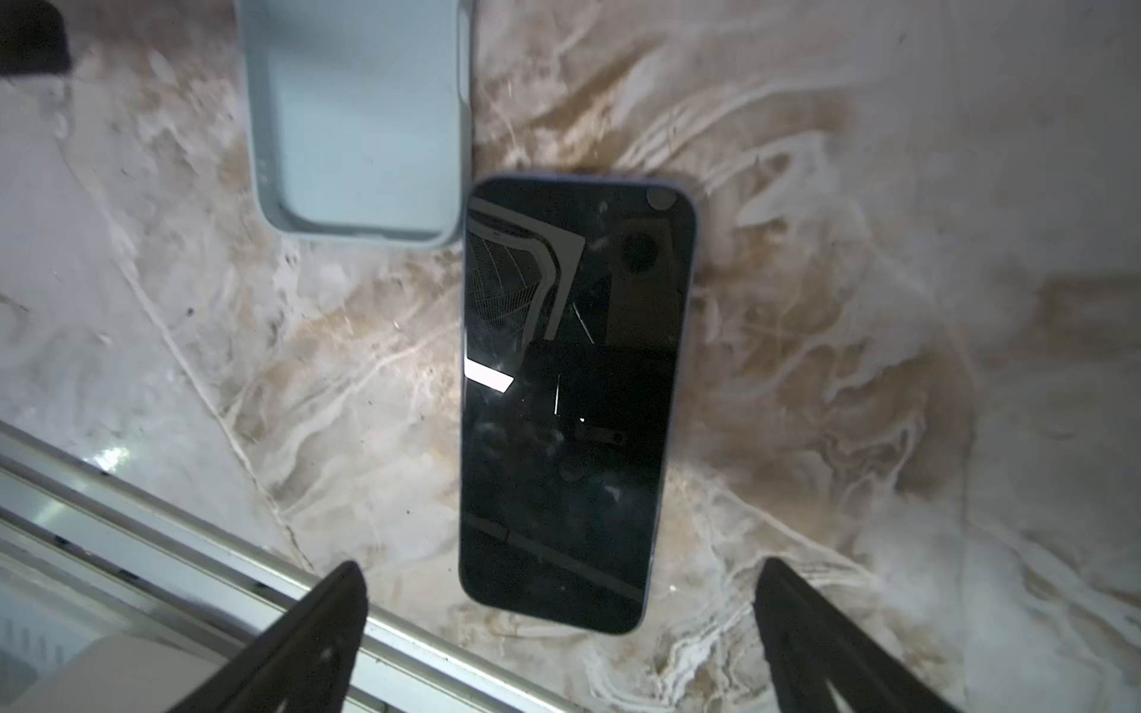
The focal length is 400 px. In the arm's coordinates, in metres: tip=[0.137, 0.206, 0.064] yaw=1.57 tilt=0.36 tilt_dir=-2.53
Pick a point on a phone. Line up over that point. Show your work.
Phone: pixel (576, 248)
Where the gripper would land: (587, 486)
Error right in the image ≈ -0.003 m
Error up in the image ≈ 0.074 m
Image right, in the arm's axes = (cos(yaw), sin(yaw)) = (cos(1.57), sin(1.57)) = (0.001, 1.000)
Image up, in the arm's axes = (-sin(yaw), cos(yaw)) = (-1.000, 0.001)
Move = error right × image right + error up × image up = -0.003 × (0.001, 1.000) + 0.074 × (-1.000, 0.001) = (-0.074, -0.003) m
Target = tip + move = (0.137, 0.206) + (-0.074, -0.003) = (0.063, 0.203) m
Distance to move = √((-0.074)² + (-0.003)²) = 0.074 m
Lined up before moving (within 0.02 m)? 0.074 ≥ 0.02, so no
